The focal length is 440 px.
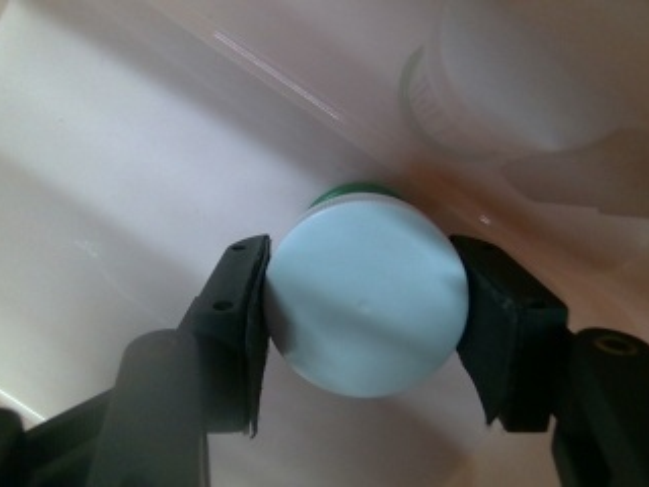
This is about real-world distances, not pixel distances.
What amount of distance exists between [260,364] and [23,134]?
0.118 meters

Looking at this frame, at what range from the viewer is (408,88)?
13.2 cm

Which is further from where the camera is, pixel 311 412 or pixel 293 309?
pixel 311 412

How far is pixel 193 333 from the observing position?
7.3 centimetres

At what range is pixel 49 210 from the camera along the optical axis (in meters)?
0.144

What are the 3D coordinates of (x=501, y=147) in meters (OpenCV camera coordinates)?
(0.054, -0.029, 0.134)

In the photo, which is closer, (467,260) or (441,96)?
(467,260)

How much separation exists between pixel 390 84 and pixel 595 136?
0.207ft

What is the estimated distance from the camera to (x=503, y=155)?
134 mm

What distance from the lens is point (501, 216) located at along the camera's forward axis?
13.7 centimetres

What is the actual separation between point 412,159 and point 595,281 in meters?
0.070

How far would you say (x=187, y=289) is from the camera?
0.147m

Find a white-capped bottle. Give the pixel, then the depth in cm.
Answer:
[368, 295], 8.4 cm

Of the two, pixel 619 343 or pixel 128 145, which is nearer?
pixel 619 343

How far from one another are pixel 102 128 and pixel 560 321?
13.7 cm

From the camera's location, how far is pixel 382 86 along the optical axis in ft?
0.435

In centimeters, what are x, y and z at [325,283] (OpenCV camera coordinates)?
(0.0, 0.8, 8.5)

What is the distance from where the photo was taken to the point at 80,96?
0.137m
